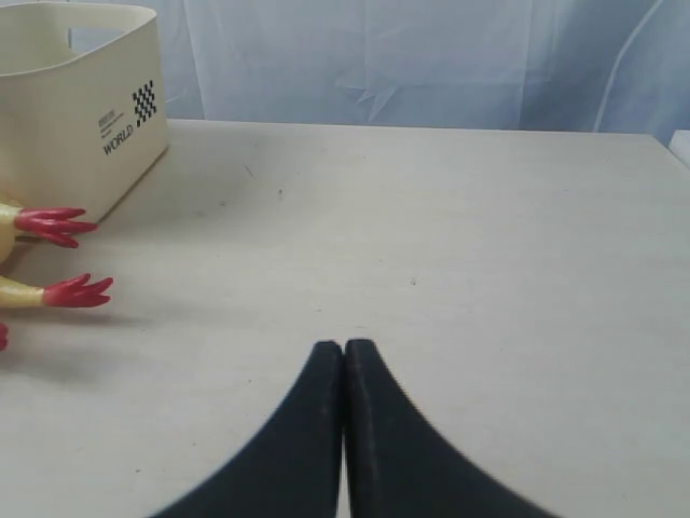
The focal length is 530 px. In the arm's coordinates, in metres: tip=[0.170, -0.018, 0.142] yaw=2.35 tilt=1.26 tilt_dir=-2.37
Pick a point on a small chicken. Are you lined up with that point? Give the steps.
Small chicken: at (54, 226)
Spot straight below the gripper: below the image
Offset right in the image ≈ -0.179 m
Offset up in the image ≈ 0.198 m
Image right, in the arm's axes = (cos(yaw), sin(yaw)) = (cos(2.35), sin(2.35)) = (-0.703, 0.711)
Image up, in the arm's axes = (-sin(yaw), cos(yaw)) = (-0.711, -0.703)
Move = offset right * image right + offset up * image up = -0.179 * (-0.703, 0.711) + 0.198 * (-0.711, -0.703) = (-0.015, -0.266) m
Target = tip + move = (0.170, -0.018) + (-0.015, -0.266) = (0.155, -0.284) m
Distance to move = sqrt((-0.015)^2 + (-0.266)^2) = 0.266 m
Lined up (within 0.02 m)? 0.266 >= 0.02, so no
